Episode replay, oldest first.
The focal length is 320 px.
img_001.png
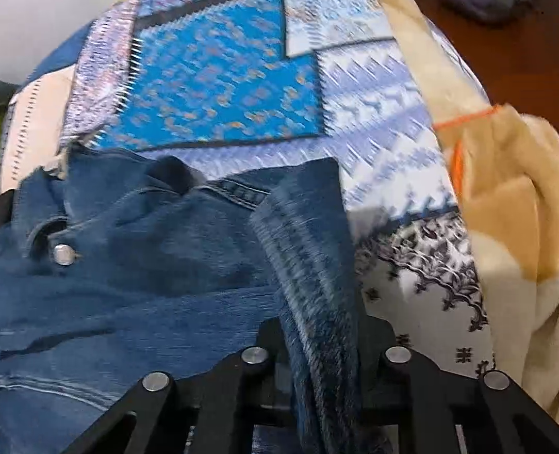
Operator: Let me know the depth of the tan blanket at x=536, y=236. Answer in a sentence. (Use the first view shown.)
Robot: I'd say 121 mm.
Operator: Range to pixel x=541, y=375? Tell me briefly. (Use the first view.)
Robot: Looks like 91 mm.
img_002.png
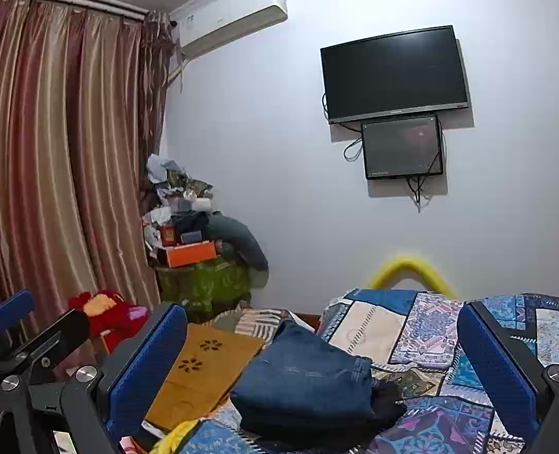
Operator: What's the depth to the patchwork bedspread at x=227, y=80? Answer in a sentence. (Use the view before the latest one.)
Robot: It's roughly 312 mm from the lens.
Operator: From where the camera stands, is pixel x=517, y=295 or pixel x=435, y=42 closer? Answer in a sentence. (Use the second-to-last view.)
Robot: Pixel x=517, y=295 is closest.
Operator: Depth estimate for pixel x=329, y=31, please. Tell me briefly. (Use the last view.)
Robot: Roughly 1534 mm.
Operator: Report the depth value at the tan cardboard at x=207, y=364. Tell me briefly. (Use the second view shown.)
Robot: About 916 mm from the camera.
